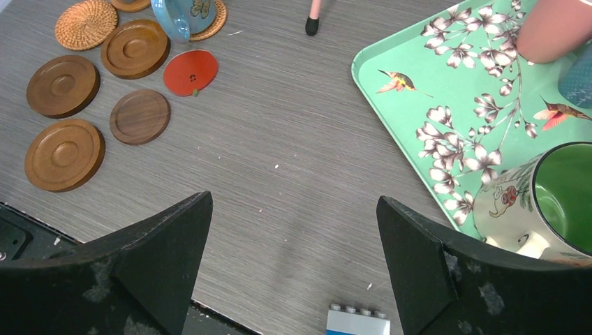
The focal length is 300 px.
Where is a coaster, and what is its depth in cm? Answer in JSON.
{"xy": [64, 156], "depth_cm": 42.5}
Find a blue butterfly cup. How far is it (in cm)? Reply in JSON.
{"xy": [186, 17], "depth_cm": 42.4}
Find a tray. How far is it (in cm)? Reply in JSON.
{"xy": [467, 132], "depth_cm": 39.4}
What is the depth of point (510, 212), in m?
0.286
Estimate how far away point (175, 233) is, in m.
0.108
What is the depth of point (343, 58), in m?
0.451
